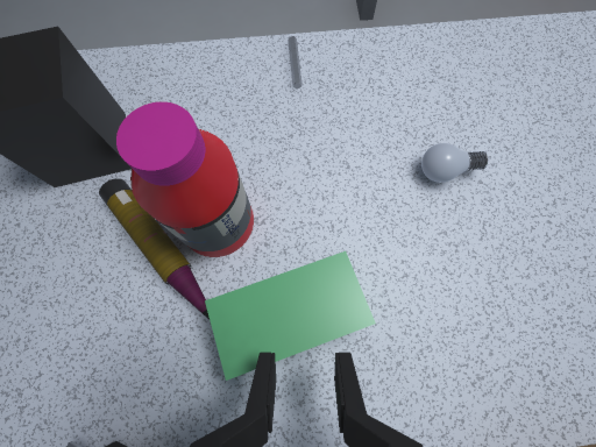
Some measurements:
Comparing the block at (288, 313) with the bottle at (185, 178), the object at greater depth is the block.
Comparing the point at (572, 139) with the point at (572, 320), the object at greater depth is the point at (572, 139).
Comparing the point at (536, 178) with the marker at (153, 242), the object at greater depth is the point at (536, 178).
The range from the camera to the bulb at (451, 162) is 210 mm.
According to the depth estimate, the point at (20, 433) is 185 mm from the camera.
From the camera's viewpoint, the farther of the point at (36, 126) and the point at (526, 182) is the point at (526, 182).
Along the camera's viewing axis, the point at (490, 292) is 208 mm out.
